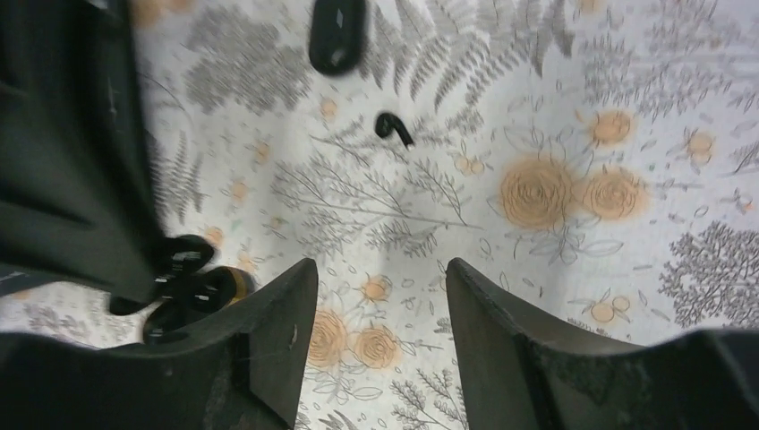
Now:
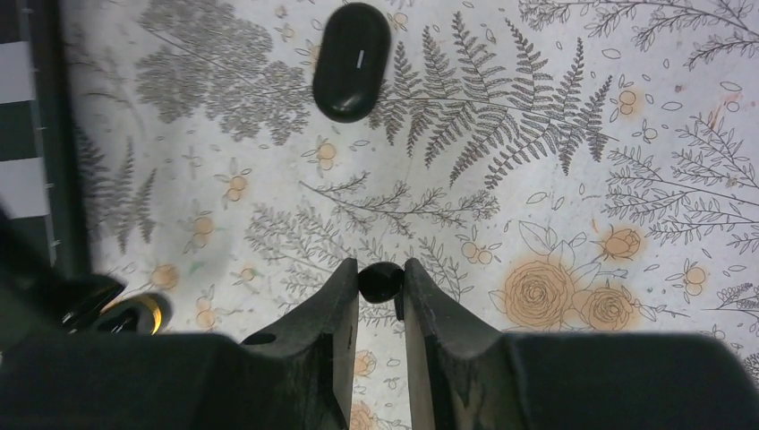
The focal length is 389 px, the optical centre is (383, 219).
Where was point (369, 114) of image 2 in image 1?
[358, 67]
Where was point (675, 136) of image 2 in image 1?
[643, 16]
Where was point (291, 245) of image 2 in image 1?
[308, 191]
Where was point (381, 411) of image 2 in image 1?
[402, 333]
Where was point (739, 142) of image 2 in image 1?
[714, 4]
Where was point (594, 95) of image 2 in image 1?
[553, 3]
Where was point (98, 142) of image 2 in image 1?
[161, 141]
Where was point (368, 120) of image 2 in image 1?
[358, 73]
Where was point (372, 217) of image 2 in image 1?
[372, 153]
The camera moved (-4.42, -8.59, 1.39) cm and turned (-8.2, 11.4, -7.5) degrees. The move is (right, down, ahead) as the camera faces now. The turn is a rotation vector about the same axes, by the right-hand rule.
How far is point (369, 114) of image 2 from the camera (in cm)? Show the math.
Match in image 1: (358, 67)
Lens distortion: small
Corrected for the turn = (358, 67) rotated by (8.2, -11.4, 7.5) degrees = (300, -15)
Parallax in y = -15 - 114 = -129 px
Pixels from centre = -15 - 219 = -234 px
Depth = (focal length * move down - pixels from centre * move ahead) / parallax = (389 * (-8.59) - (-234) * 1.39) / (-129) = (-3341.51 - (-325.26)) / (-129) = -3016.25 / (-129) = 23.4 cm
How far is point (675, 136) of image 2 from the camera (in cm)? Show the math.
Match in image 1: (643, 16)
Lens distortion: small
Corrected for the turn = (643, 16) rotated by (8.2, -11.4, 7.5) degrees = (584, -1)
Parallax in y = -1 - 136 = -137 px
Pixels from centre = -1 - 219 = -220 px
Depth = (focal length * move down - pixels from centre * move ahead) / parallax = (389 * (-8.59) - (-220) * 1.39) / (-137) = (-3341.51 - (-305.8)) / (-137) = -3035.71 / (-137) = 22.2 cm
